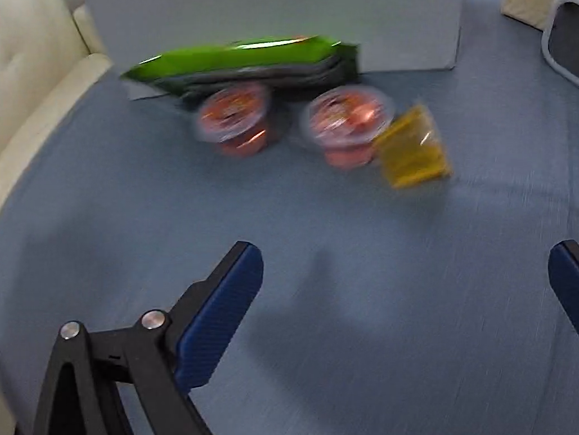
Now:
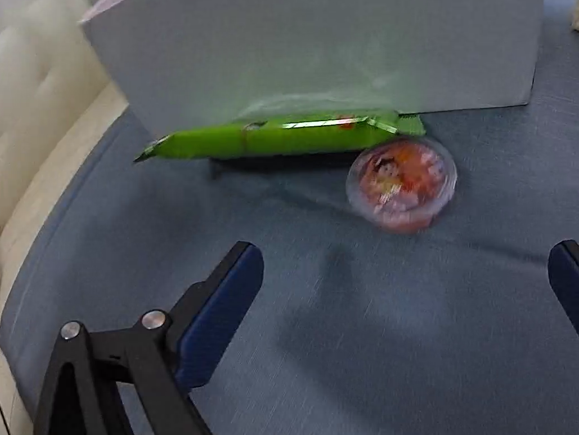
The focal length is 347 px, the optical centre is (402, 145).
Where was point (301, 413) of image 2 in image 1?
[252, 315]
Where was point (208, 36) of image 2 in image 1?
[191, 1]
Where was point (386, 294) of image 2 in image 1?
[328, 208]
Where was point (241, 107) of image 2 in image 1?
hidden
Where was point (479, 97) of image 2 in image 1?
[411, 61]
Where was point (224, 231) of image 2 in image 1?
[191, 167]
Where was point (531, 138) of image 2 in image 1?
[455, 93]
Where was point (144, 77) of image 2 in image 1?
[129, 38]
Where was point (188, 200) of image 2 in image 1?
[159, 146]
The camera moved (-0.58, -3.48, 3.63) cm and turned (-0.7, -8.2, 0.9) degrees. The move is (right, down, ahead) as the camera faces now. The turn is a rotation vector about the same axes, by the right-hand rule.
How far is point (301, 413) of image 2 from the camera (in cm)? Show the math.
In image 1: (252, 315)
Lens distortion: too large to triangulate
Depth ~ 10.9 cm
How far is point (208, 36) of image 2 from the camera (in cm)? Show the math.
In image 1: (191, 1)
Lens distortion: too large to triangulate
Depth ~ 16.3 cm
